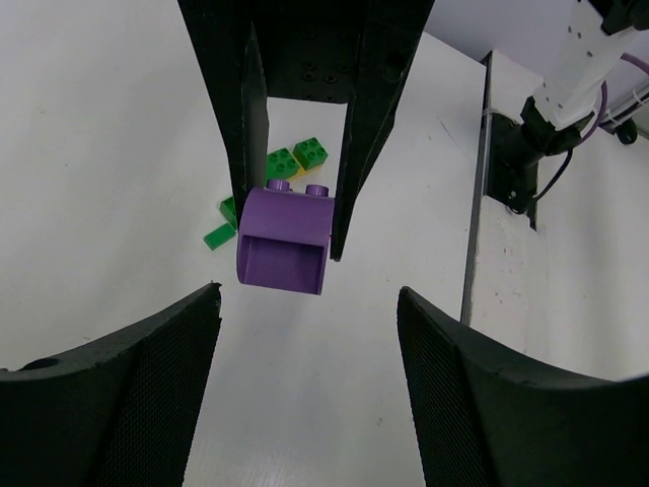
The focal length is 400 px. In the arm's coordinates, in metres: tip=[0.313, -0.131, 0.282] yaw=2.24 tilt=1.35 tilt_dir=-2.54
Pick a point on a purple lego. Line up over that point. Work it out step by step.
Purple lego: pixel (285, 228)
Where the gripper would land: (307, 293)
Offset right in the picture ≈ -0.013 m
Offset up in the picture ≈ 0.016 m
Picture right, in the arm's axes = (cos(yaw), sin(yaw)) = (cos(2.24), sin(2.24)) = (-0.620, 0.784)
Picture up, in the arm's axes = (-sin(yaw), cos(yaw)) = (-0.784, -0.620)
Move = offset right × picture right + offset up × picture up = -0.013 × (-0.620, 0.784) + 0.016 × (-0.784, -0.620) = (-0.004, -0.020) m
Target = tip + move = (0.313, -0.131) + (-0.004, -0.020) = (0.309, -0.151) m
Length of the move = √((-0.004)² + (-0.020)²) = 0.02040 m
Lined up to begin with (within 0.02 m)? 0.02040 ≥ 0.02, so no
